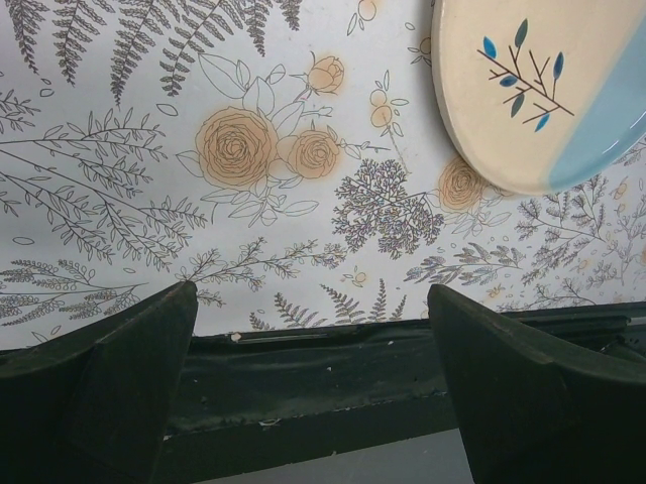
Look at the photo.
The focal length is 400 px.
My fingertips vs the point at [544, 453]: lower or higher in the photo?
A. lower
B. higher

B. higher

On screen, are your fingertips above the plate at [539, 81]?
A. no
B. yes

A. no

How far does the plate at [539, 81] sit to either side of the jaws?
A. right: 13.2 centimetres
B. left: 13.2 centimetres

A. right: 13.2 centimetres

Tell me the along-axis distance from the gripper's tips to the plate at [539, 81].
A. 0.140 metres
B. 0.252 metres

A. 0.140 metres

